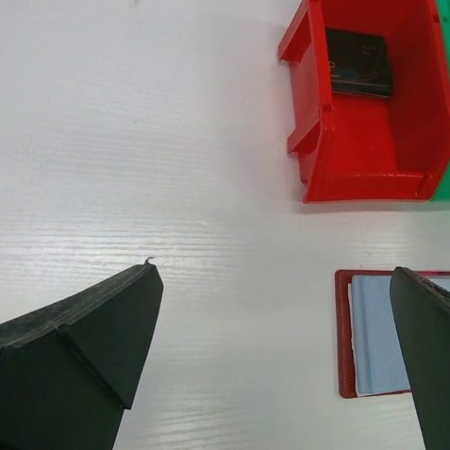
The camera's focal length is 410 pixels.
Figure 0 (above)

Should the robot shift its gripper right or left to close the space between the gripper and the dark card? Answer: right
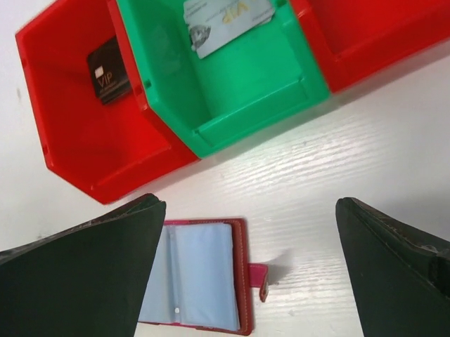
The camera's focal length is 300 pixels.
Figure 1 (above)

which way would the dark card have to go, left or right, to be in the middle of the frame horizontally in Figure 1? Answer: right
